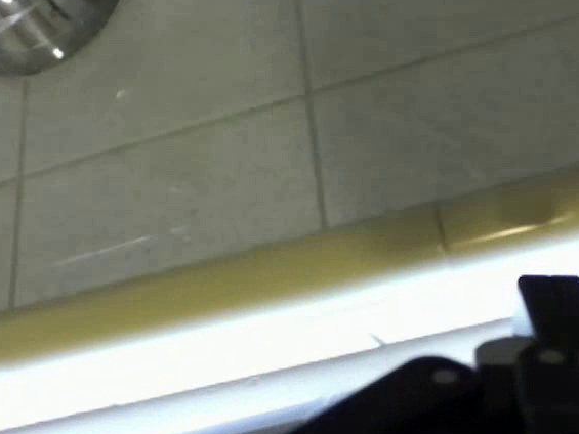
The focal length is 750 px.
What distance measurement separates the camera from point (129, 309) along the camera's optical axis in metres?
0.246

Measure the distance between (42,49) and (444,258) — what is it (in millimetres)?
172

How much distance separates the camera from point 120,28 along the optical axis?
0.960ft

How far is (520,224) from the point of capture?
0.674 ft

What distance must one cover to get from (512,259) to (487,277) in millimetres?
12

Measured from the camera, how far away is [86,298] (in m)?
0.253

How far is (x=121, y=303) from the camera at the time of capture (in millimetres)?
247

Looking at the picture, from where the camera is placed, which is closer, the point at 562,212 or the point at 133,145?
the point at 562,212

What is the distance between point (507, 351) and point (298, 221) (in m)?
0.108

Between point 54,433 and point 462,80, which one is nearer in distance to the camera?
point 462,80

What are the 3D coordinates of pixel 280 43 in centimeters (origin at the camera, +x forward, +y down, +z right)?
(26.1, -5.9, -0.2)

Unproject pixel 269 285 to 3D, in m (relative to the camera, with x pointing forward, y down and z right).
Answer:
(0.231, 0.021, -0.006)

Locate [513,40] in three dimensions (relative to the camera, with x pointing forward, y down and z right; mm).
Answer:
(226, -55, 69)

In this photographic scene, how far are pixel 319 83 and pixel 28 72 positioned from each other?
118 mm

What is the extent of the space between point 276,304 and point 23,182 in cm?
10.9

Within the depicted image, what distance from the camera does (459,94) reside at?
0.227 metres

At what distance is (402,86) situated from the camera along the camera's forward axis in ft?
0.775

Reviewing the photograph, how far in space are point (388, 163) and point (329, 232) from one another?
0.092 feet

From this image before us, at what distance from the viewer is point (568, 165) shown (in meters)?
0.205

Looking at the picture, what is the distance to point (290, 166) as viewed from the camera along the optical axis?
0.243m
